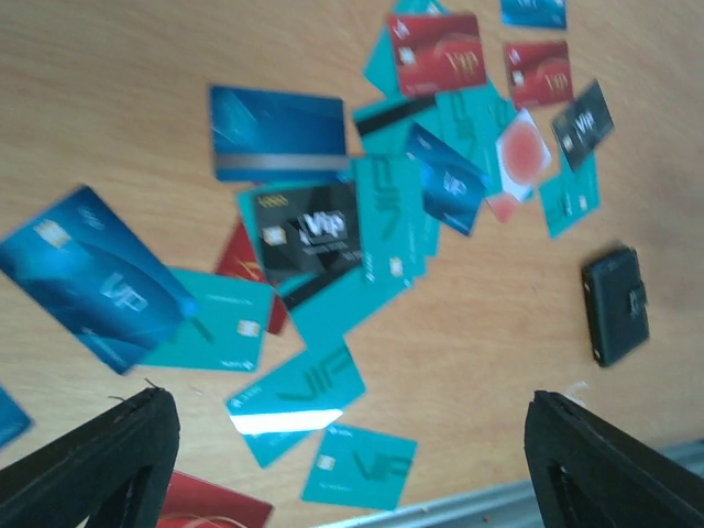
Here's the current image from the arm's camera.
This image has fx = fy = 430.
To drag the teal card seen at (363, 466) across to the red card seen at (438, 55), does it go up or down in the image?
up
After a forward step of 100 millimetres, would the gripper's fingertips sit short of the red card seen at (438, 55)?
yes
Quick one: left or right to back the gripper off from the red card seen at (438, 55)?
left
